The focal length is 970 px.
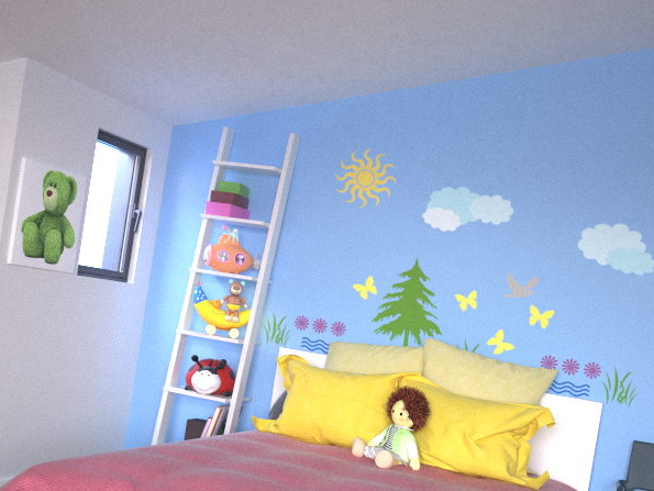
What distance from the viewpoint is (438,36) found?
161 inches

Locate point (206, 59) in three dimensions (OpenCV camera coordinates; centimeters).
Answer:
(-51, -78, 420)

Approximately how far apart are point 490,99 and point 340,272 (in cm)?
108

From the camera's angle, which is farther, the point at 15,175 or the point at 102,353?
the point at 102,353

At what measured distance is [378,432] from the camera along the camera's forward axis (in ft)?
12.9

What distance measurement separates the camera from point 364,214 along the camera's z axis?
15.6 ft

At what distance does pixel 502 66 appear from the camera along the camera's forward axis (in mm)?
4523

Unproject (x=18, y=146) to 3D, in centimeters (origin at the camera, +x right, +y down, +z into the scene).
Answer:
(-126, -40, 404)

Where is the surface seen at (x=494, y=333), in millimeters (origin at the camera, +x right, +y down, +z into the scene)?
(772, 406, 4475)

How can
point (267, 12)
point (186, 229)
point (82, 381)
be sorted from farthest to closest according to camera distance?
point (186, 229), point (82, 381), point (267, 12)

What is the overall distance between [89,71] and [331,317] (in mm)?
1583

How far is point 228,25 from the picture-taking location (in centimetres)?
384

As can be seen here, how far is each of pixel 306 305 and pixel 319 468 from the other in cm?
150

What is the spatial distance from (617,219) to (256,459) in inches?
80.3

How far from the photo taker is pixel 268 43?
4.05m

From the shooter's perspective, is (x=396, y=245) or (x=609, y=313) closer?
(x=609, y=313)

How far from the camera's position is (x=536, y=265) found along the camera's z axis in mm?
4448

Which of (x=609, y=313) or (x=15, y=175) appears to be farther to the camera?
(x=609, y=313)

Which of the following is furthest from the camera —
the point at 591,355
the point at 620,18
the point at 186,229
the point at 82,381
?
the point at 186,229

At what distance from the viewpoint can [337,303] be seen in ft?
15.6

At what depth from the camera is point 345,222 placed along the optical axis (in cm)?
478

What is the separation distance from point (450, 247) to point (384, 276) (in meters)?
0.35

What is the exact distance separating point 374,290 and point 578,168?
1.10 m
